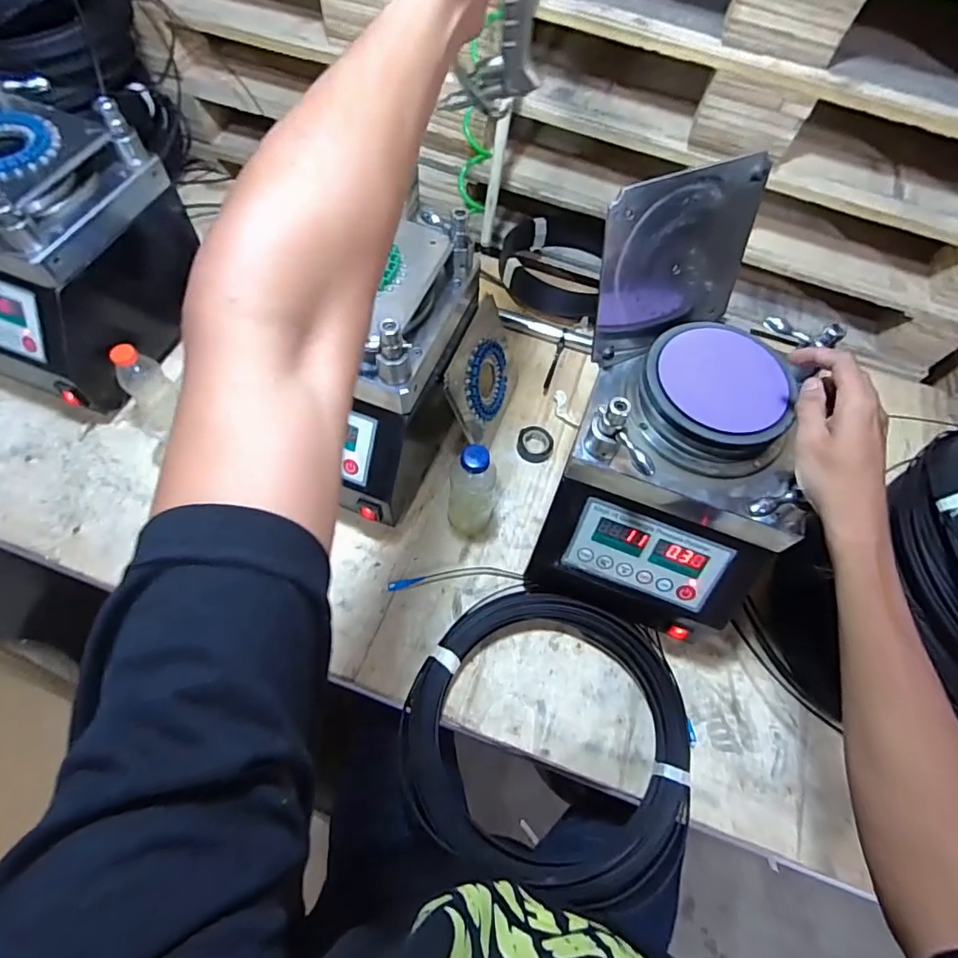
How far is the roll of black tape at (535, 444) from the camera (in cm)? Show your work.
Edges: (535, 425), (535, 464)
Physical span ≈ 5.7 cm
Apparent span = 464 − 425 = 39 px
Focal length ≈ 510 px
Distance from the camera = focal length × physical span ÷ apparent span = 510 × 5.7 ÷ 39 = 74.5 cm
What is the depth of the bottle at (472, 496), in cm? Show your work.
Edges: (476, 444), (469, 538)
Physical span ≈ 11.9 cm
Apparent span = √((476 − 469)² + (538 − 444)²) = 94 px
Distance from the camera = focal length × physical span ÷ apparent span = 510 × 11.9 ÷ 94 = 64.6 cm
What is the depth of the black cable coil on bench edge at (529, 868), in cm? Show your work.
Edges: (558, 595), (558, 904)
Physical span ≈ 34.1 cm
Apparent span = 904 − 595 = 309 px
Distance from the camera = focal length × physical span ÷ apparent span = 510 × 34.1 ÷ 309 = 56.3 cm
